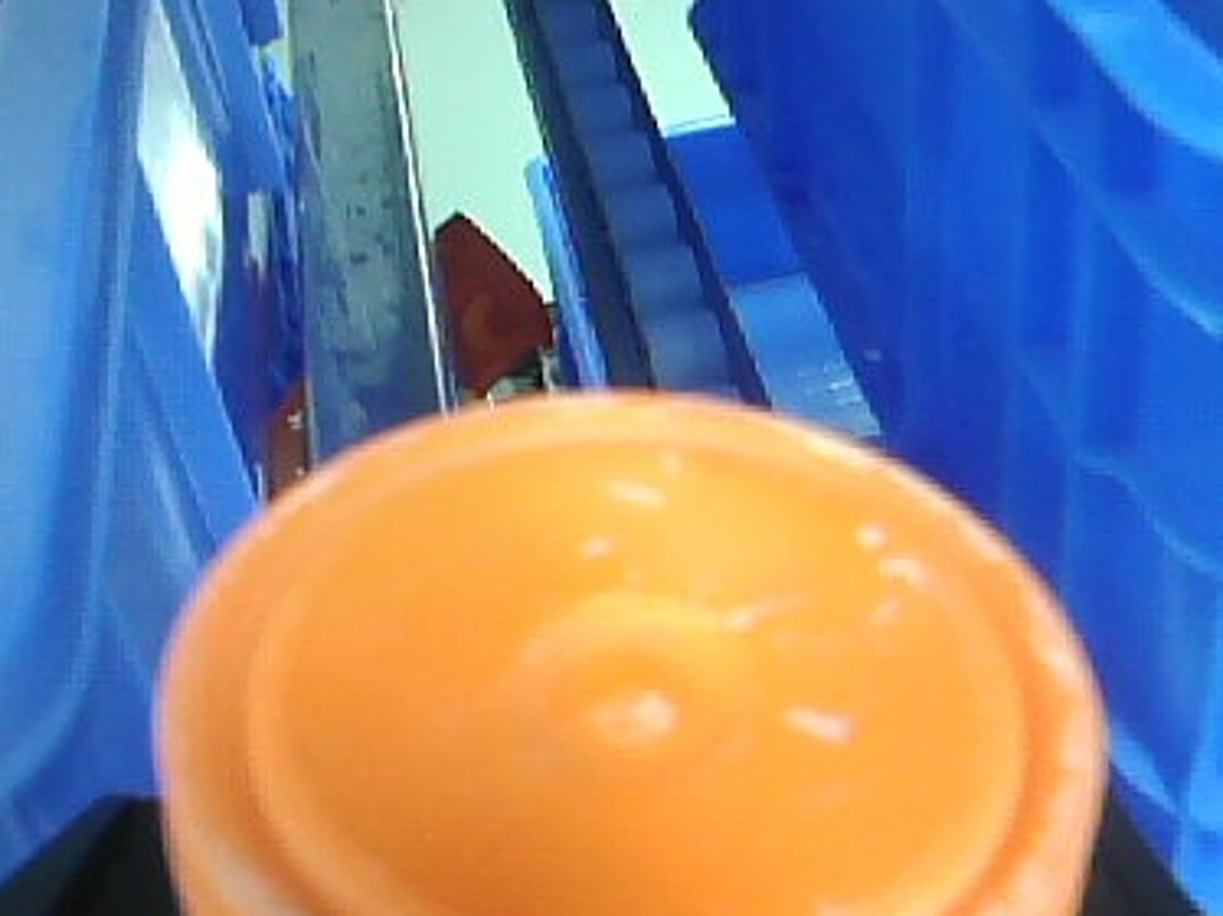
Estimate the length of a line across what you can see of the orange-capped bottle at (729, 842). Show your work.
True size: about 4.5 cm
Endpoints: (168, 842), (1093, 842)
Apparent size = 1093 - 168 = 925 px
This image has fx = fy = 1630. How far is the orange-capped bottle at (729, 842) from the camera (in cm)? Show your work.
Depth = focal length * true size / apparent size = 1630 * 4.5 / 925 = 7.9 cm
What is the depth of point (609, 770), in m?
0.079
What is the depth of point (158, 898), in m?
0.100
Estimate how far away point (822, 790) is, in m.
0.079
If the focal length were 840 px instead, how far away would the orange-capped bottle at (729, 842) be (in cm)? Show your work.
Depth = focal length * true size / apparent size = 840 * 4.5 / 925 = 4.1 cm
